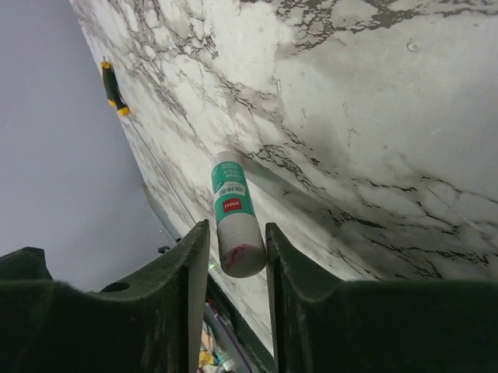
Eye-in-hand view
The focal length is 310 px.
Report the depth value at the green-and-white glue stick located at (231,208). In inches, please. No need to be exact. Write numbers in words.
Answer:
six inches
